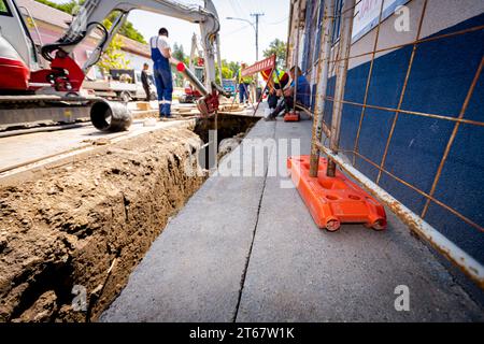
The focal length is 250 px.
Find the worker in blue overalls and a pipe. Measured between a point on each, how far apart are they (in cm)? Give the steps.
Worker in blue overalls: pixel (162, 71), depth ≈ 482.8 cm
Pipe: pixel (110, 116), depth ≈ 389.2 cm
Offset across the image ≈ 120.7 cm
Depth offset = 482.8 - 389.2 = 93.6 cm
Straight-line distance = sqrt(offset across the image^2 + depth offset^2) = sqrt(120.7^2 + 93.6^2) = 152.7 cm
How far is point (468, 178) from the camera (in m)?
1.751
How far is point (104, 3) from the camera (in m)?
4.208
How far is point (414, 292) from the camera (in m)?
1.710
